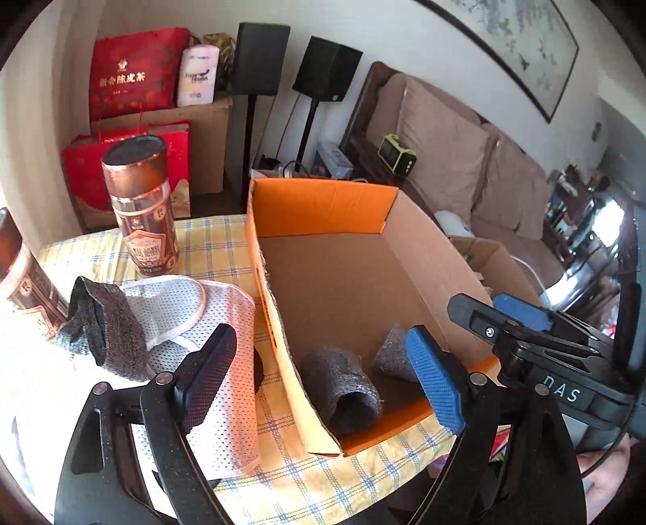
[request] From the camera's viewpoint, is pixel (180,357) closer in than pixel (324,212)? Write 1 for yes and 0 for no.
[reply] 1
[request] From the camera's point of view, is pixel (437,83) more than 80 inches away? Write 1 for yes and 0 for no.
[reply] 0
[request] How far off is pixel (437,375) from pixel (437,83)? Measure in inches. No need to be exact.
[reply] Looks like 51 inches.
